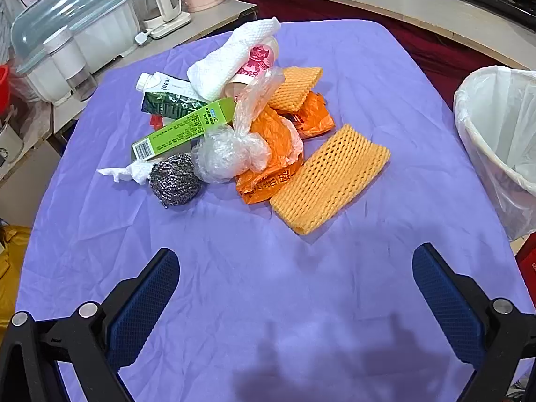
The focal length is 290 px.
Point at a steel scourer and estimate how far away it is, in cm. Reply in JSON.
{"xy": [174, 180], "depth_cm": 29.4}
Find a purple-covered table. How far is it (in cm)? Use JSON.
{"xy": [274, 327], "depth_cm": 22.6}
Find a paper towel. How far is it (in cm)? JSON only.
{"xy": [230, 63], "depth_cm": 32.0}
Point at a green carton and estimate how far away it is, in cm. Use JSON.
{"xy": [183, 134], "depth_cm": 31.4}
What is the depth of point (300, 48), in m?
0.49
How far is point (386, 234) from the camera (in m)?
0.27
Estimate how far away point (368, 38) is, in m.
0.51
